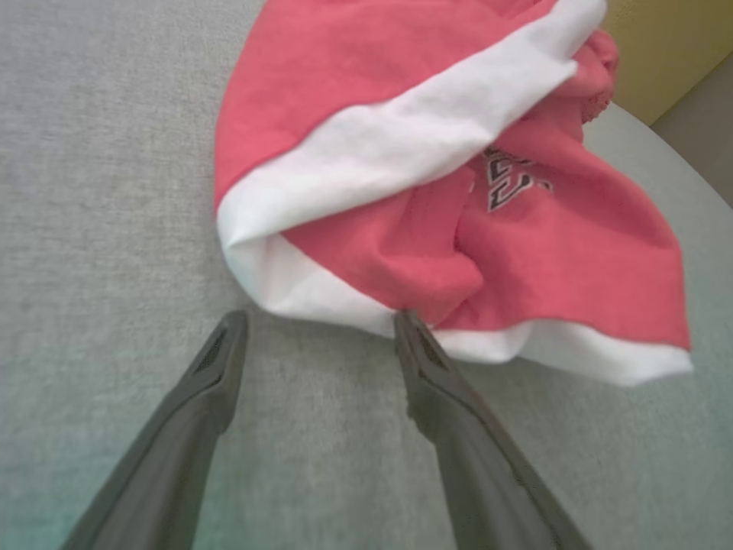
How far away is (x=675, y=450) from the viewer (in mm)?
183

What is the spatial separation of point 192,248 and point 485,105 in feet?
0.309

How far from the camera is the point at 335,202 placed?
0.097 m

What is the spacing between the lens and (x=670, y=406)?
19.6 cm

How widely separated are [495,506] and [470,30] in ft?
0.405

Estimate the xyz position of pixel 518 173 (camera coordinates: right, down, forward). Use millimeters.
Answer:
(47, -32, 124)

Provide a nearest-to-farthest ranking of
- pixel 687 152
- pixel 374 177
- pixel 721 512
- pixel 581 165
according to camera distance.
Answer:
1. pixel 374 177
2. pixel 581 165
3. pixel 721 512
4. pixel 687 152

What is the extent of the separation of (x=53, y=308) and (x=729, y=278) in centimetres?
45.6

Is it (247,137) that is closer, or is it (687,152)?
(247,137)

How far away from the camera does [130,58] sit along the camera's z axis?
0.144 meters

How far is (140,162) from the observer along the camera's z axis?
4.64 inches

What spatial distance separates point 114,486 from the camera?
0.171 ft

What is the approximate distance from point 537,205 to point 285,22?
9.4 cm

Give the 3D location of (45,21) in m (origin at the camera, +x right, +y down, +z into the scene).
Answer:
(-0.131, -0.105, 0.136)

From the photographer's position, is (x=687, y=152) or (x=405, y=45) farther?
(x=687, y=152)

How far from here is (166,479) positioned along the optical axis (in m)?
0.055

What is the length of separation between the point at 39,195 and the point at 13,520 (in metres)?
0.084

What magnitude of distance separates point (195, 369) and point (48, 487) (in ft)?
0.132

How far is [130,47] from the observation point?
14.8 cm

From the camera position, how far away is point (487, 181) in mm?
125

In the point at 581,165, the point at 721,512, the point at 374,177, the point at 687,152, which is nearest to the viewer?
the point at 374,177

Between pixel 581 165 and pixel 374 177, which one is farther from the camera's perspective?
pixel 581 165

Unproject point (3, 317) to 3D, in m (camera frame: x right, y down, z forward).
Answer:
(-0.088, 0.010, 0.078)
